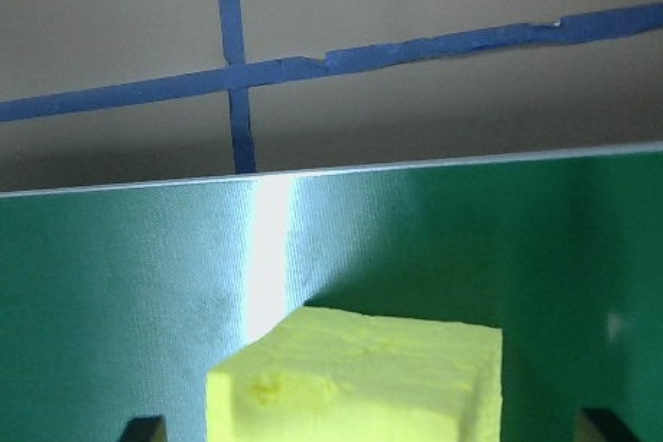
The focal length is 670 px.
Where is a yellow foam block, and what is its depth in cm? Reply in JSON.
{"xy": [353, 423], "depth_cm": 14.2}
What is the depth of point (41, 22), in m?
0.325
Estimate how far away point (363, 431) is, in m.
0.141
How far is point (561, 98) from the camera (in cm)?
24.0
